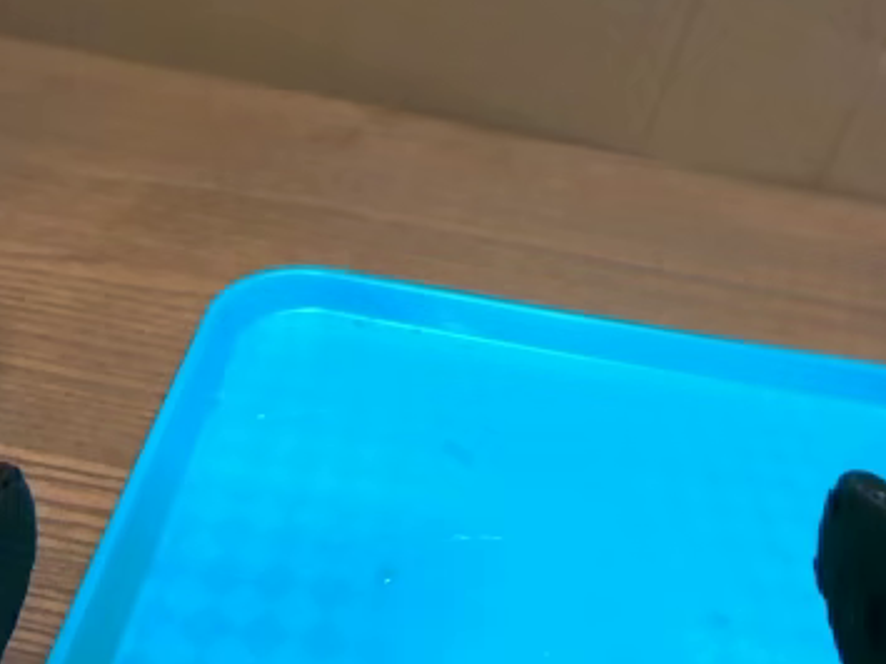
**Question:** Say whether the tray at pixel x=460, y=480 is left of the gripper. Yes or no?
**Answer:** No.

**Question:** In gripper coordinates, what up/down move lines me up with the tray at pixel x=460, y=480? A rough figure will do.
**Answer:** Down 15 centimeters.

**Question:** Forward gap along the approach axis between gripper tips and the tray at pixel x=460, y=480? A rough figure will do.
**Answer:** Approx. 17 centimeters.

